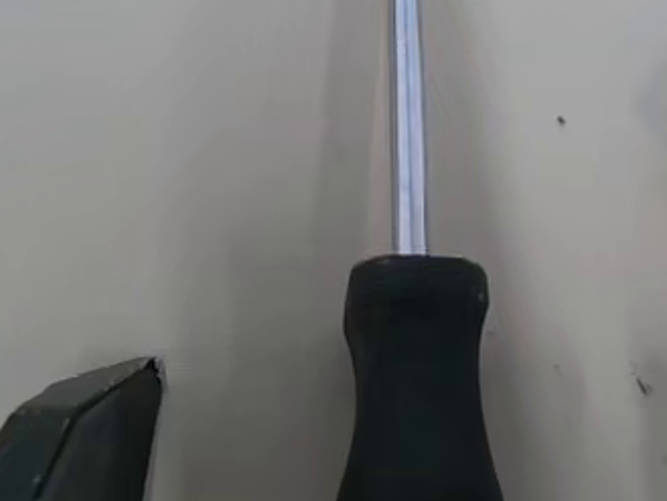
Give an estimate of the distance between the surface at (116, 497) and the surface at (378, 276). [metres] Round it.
Around 0.04 metres.
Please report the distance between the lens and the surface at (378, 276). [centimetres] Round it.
Around 10 centimetres.
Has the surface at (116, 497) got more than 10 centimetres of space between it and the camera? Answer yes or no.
No.
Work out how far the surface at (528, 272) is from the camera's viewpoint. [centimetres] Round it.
Around 12 centimetres.
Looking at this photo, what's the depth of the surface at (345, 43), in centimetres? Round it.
Around 13 centimetres.
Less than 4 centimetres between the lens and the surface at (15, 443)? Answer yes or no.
No.
